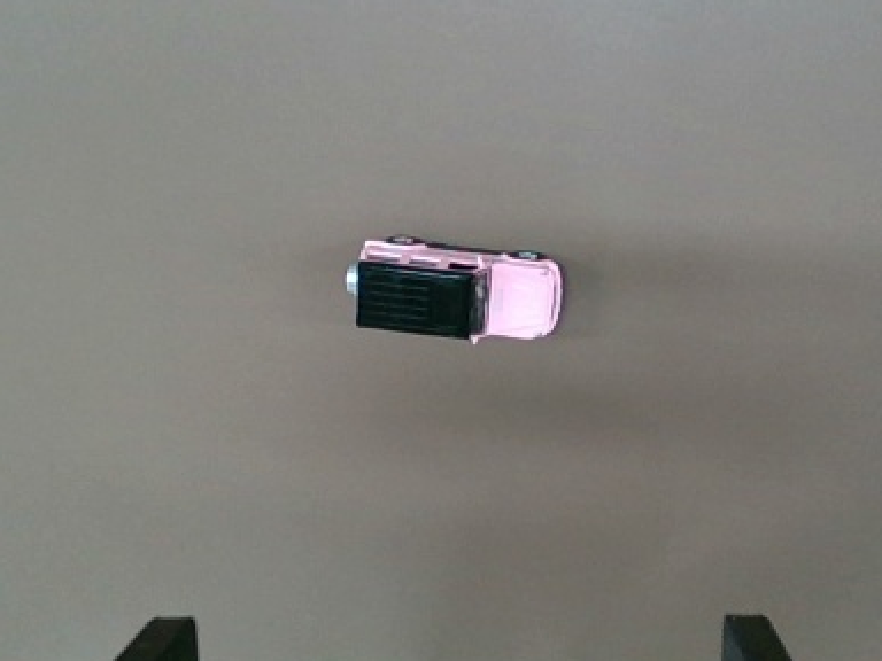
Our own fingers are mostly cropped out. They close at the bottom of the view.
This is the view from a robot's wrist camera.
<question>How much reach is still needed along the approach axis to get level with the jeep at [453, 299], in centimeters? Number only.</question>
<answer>37.0</answer>
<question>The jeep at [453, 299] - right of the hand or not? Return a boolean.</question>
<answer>false</answer>
